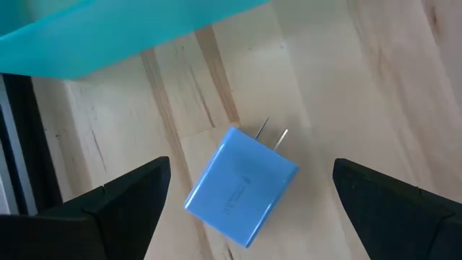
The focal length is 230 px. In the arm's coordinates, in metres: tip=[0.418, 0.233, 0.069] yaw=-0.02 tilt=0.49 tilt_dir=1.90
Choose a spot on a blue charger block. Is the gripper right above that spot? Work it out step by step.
Blue charger block: at (242, 185)
Going straight down, the gripper lands at: (257, 170)
Offset right in the image ≈ -0.009 m
Offset up in the image ≈ -0.008 m
Image right, in the arm's axes = (cos(yaw), sin(yaw)) = (cos(-0.02), sin(-0.02)) = (1.000, -0.020)
Image up, in the arm's axes = (-sin(yaw), cos(yaw)) = (0.020, 1.000)
Move = offset right × image right + offset up × image up = -0.009 × (1.000, -0.020) + (-0.008) × (0.020, 1.000) = (-0.009, -0.008) m
Target = tip + move = (0.418, 0.233) + (-0.009, -0.008) = (0.409, 0.225) m
Length of the move = √((-0.009)² + (-0.008)²) = 0.012 m
Lined up (within 0.02 m)? 0.012 < 0.02, so yes
